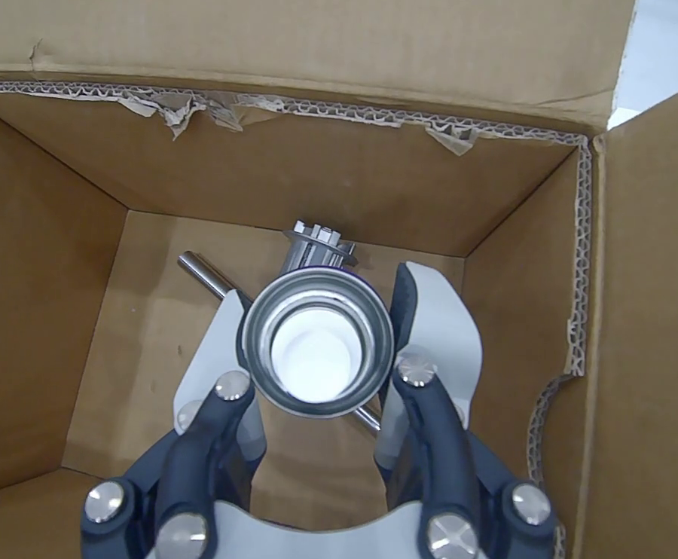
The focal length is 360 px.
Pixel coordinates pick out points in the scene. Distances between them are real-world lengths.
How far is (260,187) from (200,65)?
3.42 inches

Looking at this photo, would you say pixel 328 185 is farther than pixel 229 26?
Yes

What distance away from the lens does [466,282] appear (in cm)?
28.0

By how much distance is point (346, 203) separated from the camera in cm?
22.9

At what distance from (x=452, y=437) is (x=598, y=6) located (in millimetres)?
163

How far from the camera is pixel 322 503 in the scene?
0.830 feet

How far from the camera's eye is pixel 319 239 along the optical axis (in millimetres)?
245

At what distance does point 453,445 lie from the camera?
0.07m

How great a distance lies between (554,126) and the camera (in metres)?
0.14

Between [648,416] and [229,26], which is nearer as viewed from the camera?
[648,416]

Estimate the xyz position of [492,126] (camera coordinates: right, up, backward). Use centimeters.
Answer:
(6.1, 6.0, -14.5)

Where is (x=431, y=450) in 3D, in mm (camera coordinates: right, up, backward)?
(17, -34, -70)

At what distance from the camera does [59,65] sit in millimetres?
158

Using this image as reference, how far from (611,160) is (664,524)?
0.12 meters

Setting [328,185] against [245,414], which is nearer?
[245,414]

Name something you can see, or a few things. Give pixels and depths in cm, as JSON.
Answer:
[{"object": "shiny metal cup", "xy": [315, 349], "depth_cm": 8.9}, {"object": "thin metal rod", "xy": [203, 274], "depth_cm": 28.1}]

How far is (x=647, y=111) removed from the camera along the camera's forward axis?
0.12 meters

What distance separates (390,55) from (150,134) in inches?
5.09
